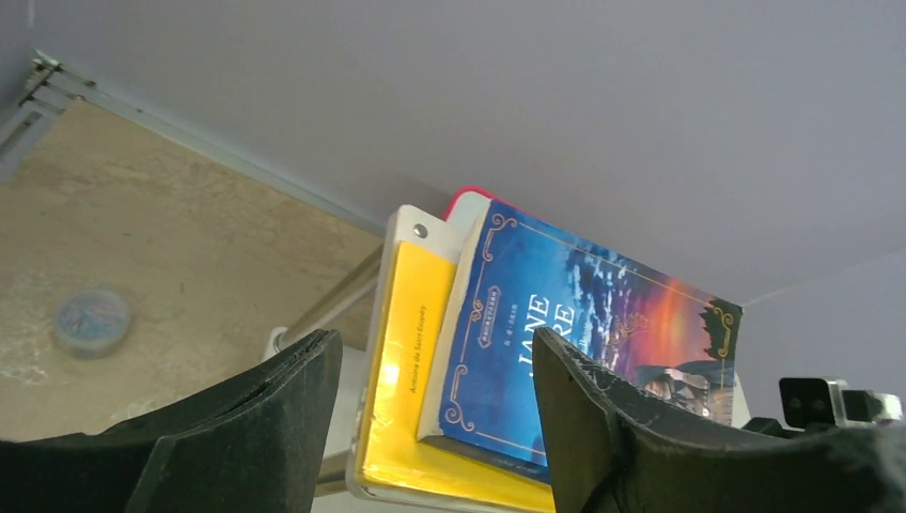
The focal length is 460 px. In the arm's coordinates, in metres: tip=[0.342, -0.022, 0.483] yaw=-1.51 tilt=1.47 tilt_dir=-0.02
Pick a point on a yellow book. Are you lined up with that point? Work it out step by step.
Yellow book: pixel (404, 470)
Spot straight below the gripper: (167, 499)
Gap right in the picture ≈ 0.055 m
Gap up in the picture ≈ -0.018 m (measured parallel to the ground, though from here the point appears above the landing spot)
Picture right, in the arm's axes = (cos(yaw), sin(yaw)) = (cos(-1.51), sin(-1.51)) = (0.061, -0.998)
Picture up, in the arm's axes = (-sin(yaw), cos(yaw)) = (0.998, 0.061)
Move = gap right × picture right + gap up × picture up = 0.055 × (0.061, -0.998) + (-0.018) × (0.998, 0.061) = (-0.015, -0.056) m
Goal = tip + move = (0.342, -0.022) + (-0.015, -0.056) = (0.327, -0.078) m
Distance to move = √((-0.015)² + (-0.056)²) = 0.058 m
Lined up (within 0.02 m)? 0.058 ≥ 0.02, so no
